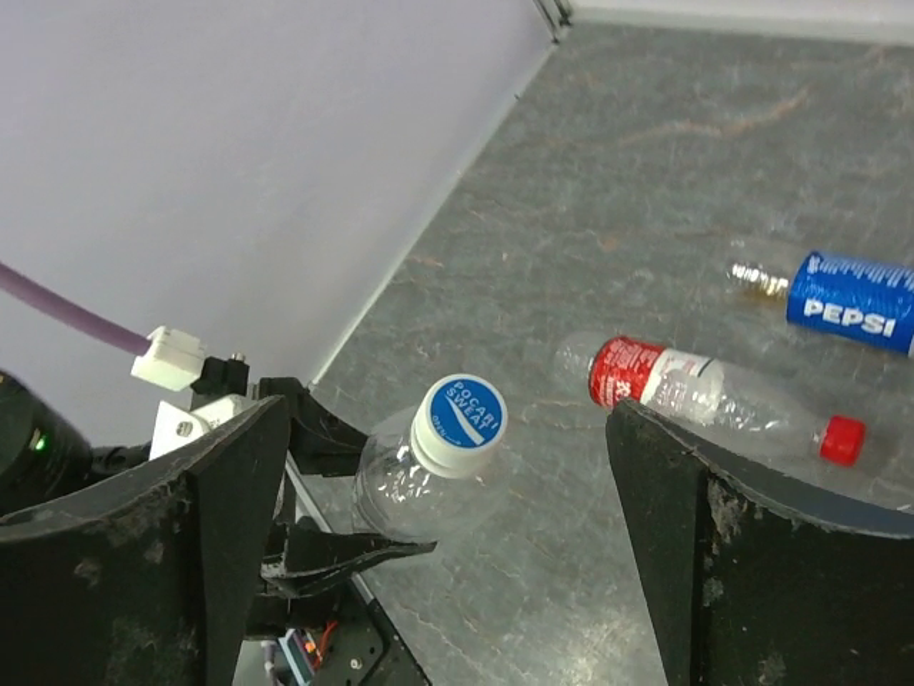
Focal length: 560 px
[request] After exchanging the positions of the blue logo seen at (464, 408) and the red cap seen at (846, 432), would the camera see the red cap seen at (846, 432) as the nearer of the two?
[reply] yes
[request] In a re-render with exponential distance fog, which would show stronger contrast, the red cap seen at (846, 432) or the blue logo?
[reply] the blue logo
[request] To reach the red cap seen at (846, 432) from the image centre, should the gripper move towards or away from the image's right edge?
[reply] towards
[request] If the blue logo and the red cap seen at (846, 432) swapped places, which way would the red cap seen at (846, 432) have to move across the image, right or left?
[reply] left
